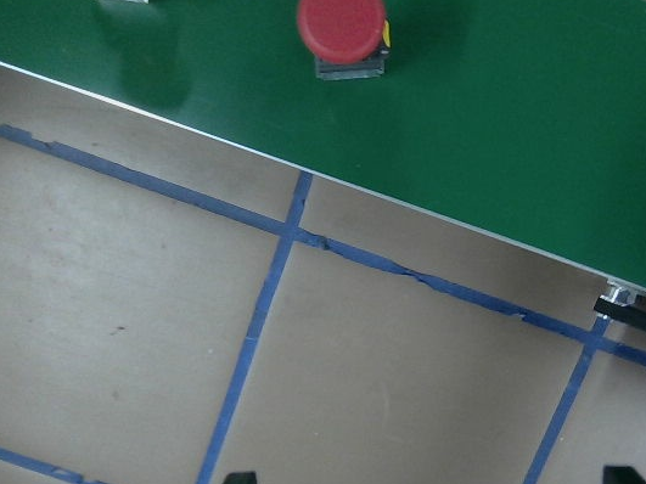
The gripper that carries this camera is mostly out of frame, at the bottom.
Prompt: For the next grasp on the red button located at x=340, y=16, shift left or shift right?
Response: left

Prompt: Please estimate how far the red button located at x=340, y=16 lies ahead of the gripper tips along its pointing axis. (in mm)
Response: ~122 mm

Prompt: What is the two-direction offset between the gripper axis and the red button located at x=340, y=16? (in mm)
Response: 33 mm left, 167 mm up

